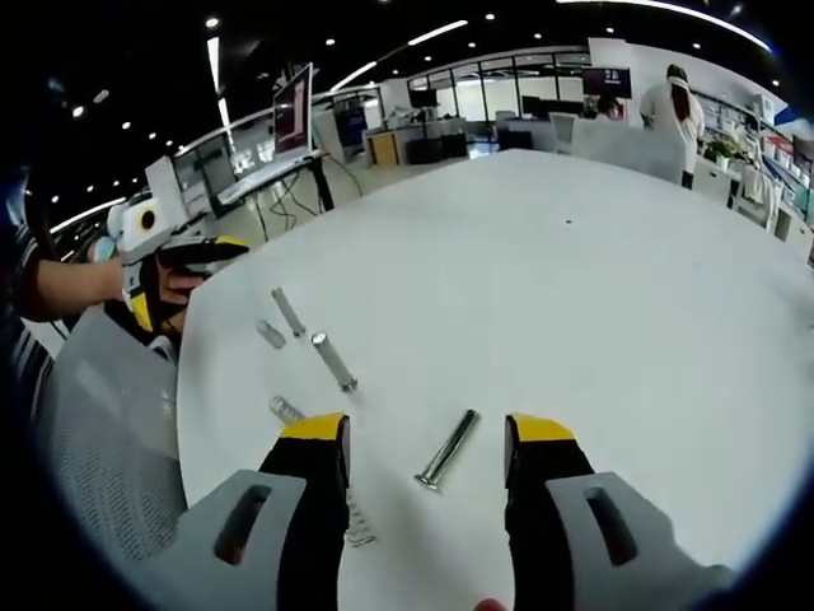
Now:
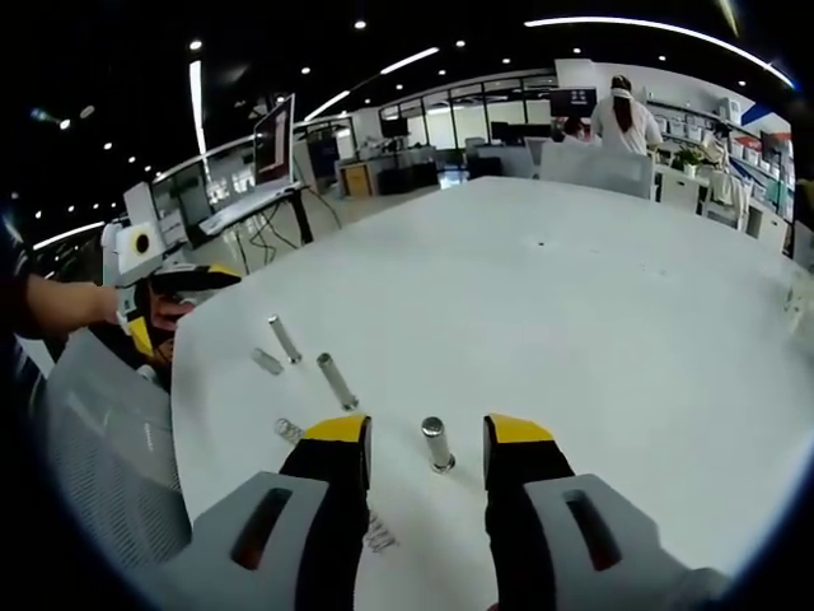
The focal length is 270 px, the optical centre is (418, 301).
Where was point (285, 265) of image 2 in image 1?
[296, 236]
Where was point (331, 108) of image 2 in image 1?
[358, 79]
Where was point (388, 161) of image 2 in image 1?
[416, 131]
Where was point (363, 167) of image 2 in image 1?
[390, 136]
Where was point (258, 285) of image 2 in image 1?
[267, 257]
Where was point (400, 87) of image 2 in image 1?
[428, 58]
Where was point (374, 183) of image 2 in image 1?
[402, 153]
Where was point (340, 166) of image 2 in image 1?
[367, 135]
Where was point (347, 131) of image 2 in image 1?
[375, 101]
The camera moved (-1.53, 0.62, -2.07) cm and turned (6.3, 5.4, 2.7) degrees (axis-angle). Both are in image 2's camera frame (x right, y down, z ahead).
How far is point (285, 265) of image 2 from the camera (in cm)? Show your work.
Same point in image 1: (296, 236)
Lens distortion: too large to triangulate
Depth by eye ≈ 54.3 cm
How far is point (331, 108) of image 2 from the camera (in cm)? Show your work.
Same point in image 1: (358, 79)
Lens distortion: too large to triangulate
Depth by eye ≈ 467.5 cm
